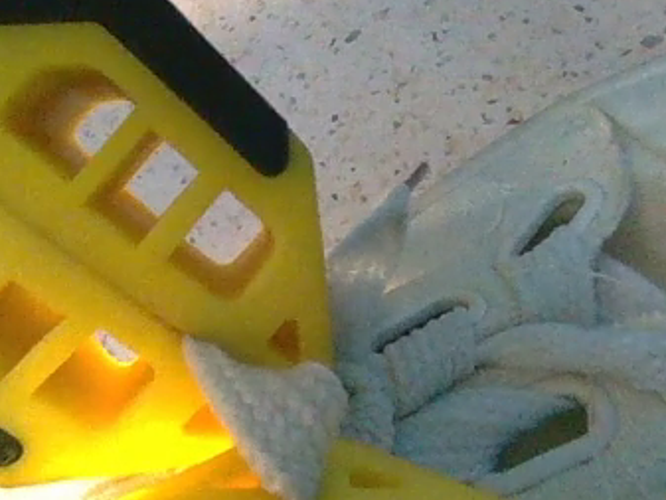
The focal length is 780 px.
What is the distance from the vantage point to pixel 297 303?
9.4cm

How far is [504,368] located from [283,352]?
0.122ft

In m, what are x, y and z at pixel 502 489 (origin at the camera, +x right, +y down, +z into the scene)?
(0.023, 0.033, 0.110)

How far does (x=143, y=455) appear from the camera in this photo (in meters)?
0.093

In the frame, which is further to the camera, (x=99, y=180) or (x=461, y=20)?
(x=461, y=20)

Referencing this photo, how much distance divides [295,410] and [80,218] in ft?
0.103

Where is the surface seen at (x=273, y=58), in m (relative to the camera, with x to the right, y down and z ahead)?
(-0.019, -0.062, 0.246)

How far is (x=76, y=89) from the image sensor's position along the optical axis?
0.081 metres

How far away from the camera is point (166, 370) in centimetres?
9.0

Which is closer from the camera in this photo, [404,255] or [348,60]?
[404,255]

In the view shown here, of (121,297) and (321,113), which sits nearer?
(121,297)

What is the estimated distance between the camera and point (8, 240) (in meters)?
0.076

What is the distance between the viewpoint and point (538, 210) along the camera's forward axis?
0.136 m

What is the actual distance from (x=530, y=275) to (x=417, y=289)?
2.0cm

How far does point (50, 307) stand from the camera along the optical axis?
85mm

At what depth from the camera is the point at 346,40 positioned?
237 mm

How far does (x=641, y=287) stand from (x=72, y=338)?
0.086m

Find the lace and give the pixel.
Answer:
(273,421)
